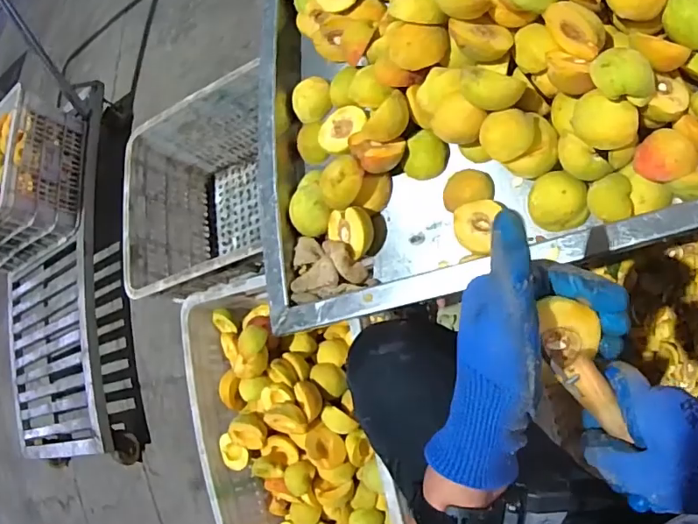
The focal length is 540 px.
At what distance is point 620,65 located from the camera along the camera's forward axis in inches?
15.64

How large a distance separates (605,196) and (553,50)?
155 mm

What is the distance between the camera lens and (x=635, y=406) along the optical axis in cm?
27.5

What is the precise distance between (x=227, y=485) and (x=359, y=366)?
560 mm

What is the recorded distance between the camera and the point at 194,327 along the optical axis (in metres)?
0.950

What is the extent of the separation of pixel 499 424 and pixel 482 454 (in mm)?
21

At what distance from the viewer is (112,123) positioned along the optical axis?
1.586 m

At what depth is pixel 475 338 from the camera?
293mm

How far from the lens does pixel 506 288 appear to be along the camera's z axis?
27.8 centimetres

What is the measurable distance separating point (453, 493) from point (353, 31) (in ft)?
1.715

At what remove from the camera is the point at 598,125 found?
1.422 feet

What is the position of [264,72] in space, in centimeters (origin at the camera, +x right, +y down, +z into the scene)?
(-12.7, -24.5, 69.6)

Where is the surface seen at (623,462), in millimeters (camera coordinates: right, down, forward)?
(153, 124, 274)

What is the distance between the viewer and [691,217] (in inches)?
15.80

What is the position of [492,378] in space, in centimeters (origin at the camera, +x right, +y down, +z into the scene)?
(7.7, 6.5, 28.6)

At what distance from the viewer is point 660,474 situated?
25.2cm
